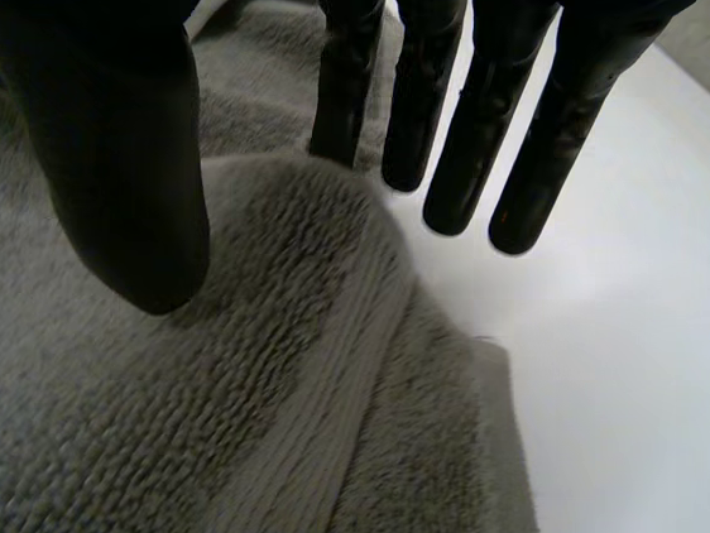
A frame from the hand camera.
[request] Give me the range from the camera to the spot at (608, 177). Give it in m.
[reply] 0.386 m
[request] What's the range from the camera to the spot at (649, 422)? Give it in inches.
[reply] 10.2 in
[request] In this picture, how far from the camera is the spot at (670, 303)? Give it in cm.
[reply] 32.0 cm
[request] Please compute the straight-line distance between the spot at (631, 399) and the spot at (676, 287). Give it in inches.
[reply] 4.4 in
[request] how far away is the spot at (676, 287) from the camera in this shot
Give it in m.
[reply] 0.333 m
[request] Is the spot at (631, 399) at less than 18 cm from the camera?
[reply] Nope
